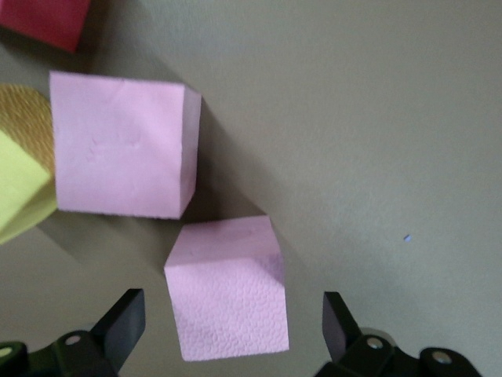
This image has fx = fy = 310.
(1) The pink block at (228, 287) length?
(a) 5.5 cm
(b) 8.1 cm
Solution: b
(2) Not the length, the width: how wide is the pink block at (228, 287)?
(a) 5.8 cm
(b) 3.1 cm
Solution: a
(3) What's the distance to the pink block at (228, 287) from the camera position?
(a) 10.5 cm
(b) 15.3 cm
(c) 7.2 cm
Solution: b
